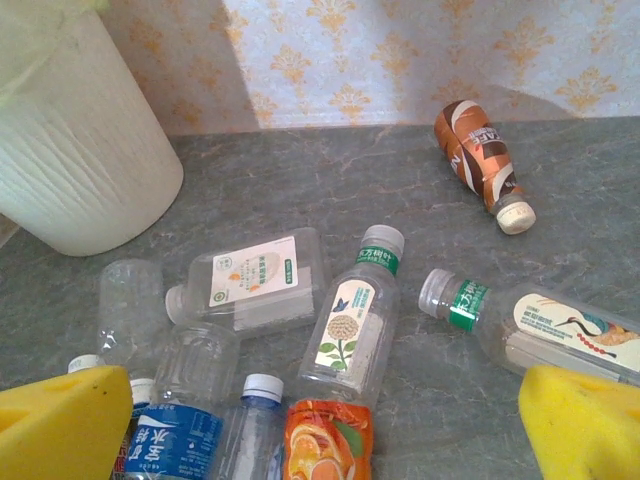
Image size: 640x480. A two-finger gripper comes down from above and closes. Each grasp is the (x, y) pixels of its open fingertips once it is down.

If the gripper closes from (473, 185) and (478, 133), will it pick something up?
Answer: No

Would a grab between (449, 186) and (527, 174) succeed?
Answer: Yes

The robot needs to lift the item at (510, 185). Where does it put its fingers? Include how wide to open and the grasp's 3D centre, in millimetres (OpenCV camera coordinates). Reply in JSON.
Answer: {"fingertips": [[449, 178], [516, 159]], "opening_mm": 73, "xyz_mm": [170, -73, 419]}

